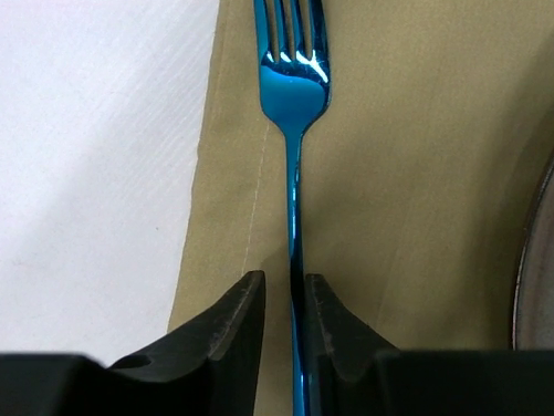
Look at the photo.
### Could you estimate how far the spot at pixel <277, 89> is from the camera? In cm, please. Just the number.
14.2

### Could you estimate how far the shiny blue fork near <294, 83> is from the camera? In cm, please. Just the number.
14.0

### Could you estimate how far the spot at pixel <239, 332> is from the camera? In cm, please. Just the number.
10.1

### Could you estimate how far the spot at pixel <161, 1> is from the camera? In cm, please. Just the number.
15.5

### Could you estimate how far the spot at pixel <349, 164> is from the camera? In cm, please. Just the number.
13.9

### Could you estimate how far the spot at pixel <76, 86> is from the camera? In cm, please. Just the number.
16.8

